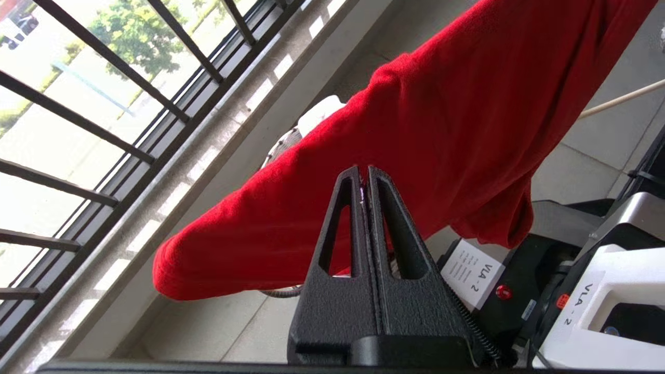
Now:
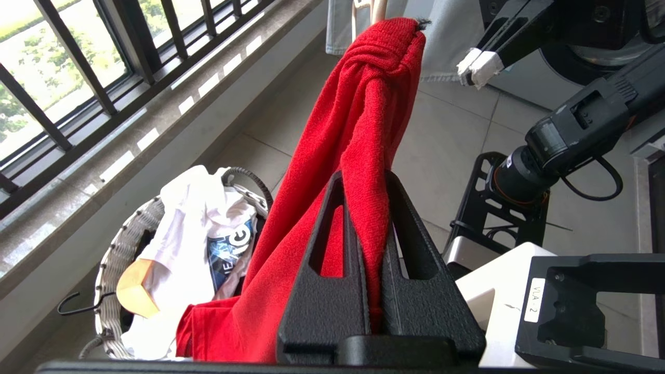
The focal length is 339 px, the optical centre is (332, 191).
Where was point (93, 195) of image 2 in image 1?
[242, 123]
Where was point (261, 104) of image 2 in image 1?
[390, 15]
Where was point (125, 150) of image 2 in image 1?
[264, 79]
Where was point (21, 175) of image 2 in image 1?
[190, 107]
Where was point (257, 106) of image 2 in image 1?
[386, 18]
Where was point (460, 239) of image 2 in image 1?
[642, 195]
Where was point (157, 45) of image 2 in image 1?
out of view
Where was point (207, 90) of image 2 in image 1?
[336, 8]
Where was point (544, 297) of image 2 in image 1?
out of view
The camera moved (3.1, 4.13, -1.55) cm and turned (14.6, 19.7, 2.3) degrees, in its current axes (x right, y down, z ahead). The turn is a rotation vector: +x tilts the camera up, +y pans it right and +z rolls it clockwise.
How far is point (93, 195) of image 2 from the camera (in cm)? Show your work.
In image 1: (242, 123)
Lens distortion: small
Without the rotation = (242, 123) rotated by (-14.6, -19.7, -2.3) degrees = (100, 214)
Shift in y = 214 - 195 = 19 px
Pixels from centre = 214 - 191 = 23 px
Depth = (focal length · move down - pixels from centre · move ahead) / shift = (339 · 4.13 - 23 · (-1.55)) / 19 = (1400.07 - (-35.65)) / 19 = 1435.72 / 19 = 75.6 cm
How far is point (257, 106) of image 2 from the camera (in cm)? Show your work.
In image 1: (386, 18)
Lens distortion: small
Without the rotation = (386, 18) rotated by (-14.6, -19.7, -2.3) degrees = (263, 116)
Shift in y = 116 - 106 = 10 px
Pixels from centre = 116 - 191 = -75 px
Depth = (focal length · move down - pixels from centre · move ahead) / shift = (339 · 4.13 - (-75) · (-1.55)) / 10 = (1400.07 - 116.25) / 10 = 1283.82 / 10 = 128.4 cm
